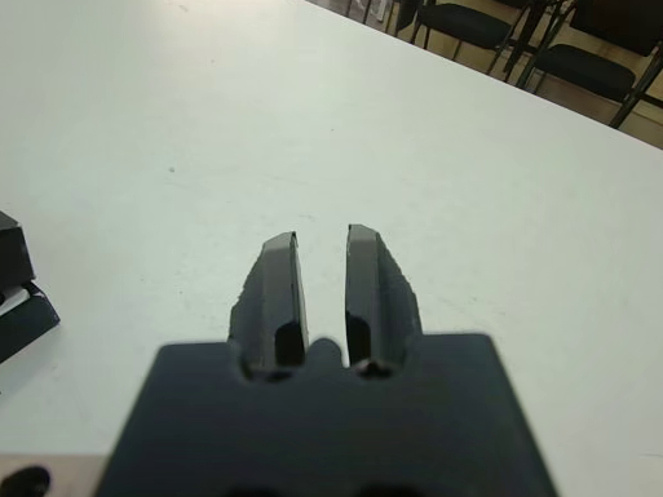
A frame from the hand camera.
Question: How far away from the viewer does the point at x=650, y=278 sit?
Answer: 10.8 inches

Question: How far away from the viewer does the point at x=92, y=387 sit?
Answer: 6.0 inches

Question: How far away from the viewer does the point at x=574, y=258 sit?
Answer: 10.8 inches

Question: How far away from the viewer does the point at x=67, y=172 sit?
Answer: 9.4 inches

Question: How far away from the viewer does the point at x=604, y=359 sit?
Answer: 8.4 inches

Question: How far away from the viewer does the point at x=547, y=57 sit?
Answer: 74.7 inches

